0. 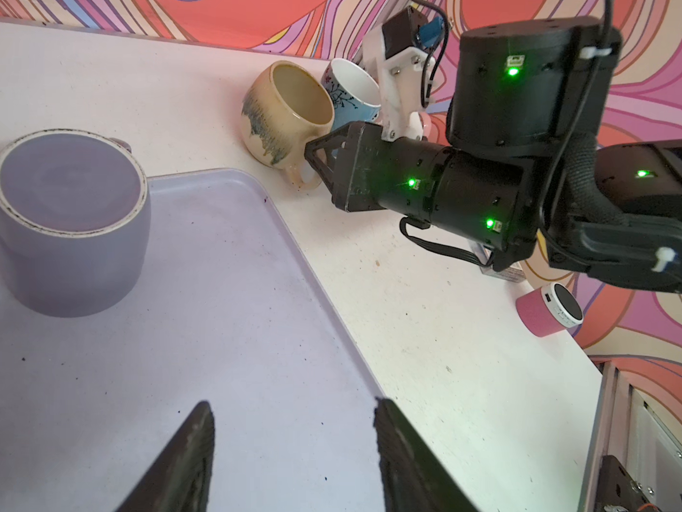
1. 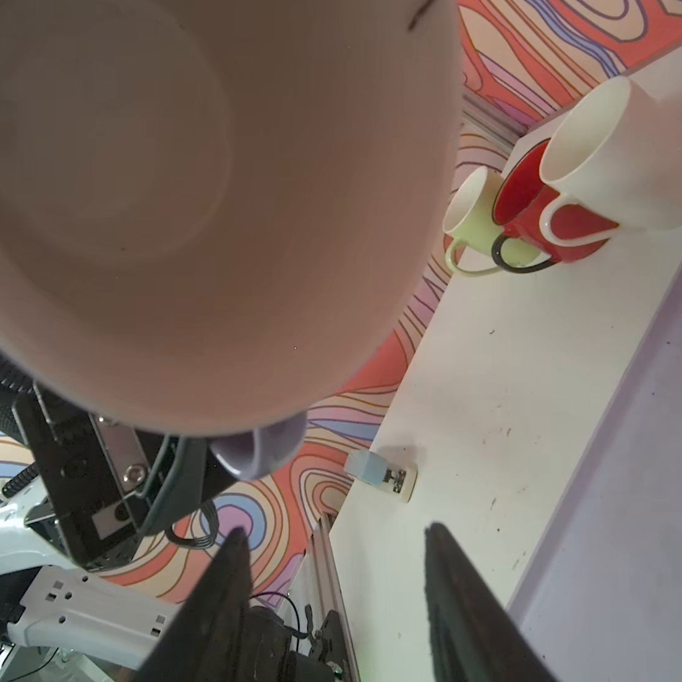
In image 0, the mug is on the left.
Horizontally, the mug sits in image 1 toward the right.
